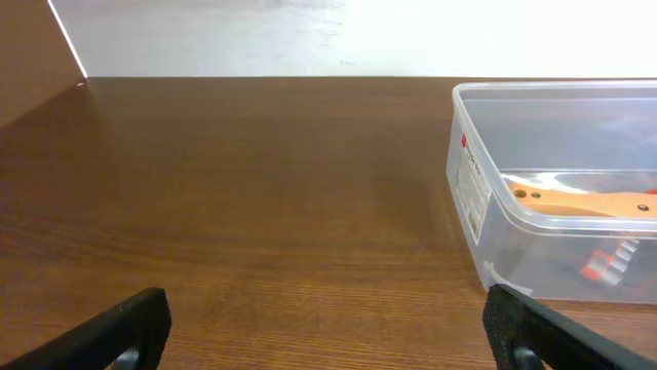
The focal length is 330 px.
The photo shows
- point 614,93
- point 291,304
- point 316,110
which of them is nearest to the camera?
point 291,304

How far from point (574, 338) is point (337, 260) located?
232 mm

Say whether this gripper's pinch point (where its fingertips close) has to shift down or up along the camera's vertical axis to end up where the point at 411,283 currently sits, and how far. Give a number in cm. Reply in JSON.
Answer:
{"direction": "down", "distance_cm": 4.5}

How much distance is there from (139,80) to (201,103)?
7.41 inches

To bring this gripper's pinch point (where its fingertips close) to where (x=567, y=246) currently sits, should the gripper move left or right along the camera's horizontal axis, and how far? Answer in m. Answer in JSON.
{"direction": "right", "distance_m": 0.147}

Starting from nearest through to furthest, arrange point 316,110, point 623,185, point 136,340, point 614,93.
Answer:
point 136,340 < point 614,93 < point 623,185 < point 316,110

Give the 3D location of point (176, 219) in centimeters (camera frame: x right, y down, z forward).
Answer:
(-15.5, 3.4, 33.6)

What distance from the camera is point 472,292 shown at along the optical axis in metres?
0.261

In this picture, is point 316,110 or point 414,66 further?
point 414,66

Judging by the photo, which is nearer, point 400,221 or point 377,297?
point 377,297

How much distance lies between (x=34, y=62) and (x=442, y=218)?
0.685m

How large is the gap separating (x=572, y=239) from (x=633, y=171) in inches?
9.98

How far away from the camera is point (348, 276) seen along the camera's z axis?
0.906 ft

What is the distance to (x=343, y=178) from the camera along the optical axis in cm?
37.6

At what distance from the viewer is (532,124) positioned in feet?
1.095

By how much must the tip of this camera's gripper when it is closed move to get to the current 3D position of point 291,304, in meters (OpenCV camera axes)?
(-0.029, 0.059, 0.164)

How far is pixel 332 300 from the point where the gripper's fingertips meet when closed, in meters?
0.174

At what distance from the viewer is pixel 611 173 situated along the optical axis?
362mm

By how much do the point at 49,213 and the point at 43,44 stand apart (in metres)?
0.391

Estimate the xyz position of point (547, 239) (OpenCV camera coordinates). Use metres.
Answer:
(0.131, 0.033, 0.199)

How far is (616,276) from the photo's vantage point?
225 millimetres

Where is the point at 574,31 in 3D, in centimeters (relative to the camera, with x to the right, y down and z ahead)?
(38.0, -24.0, 51.2)

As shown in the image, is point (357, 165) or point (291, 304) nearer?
point (291, 304)

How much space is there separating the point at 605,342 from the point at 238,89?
1.910 ft

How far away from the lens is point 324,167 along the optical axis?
393 millimetres

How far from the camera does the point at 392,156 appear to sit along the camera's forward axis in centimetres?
40.4

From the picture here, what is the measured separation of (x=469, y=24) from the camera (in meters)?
0.522
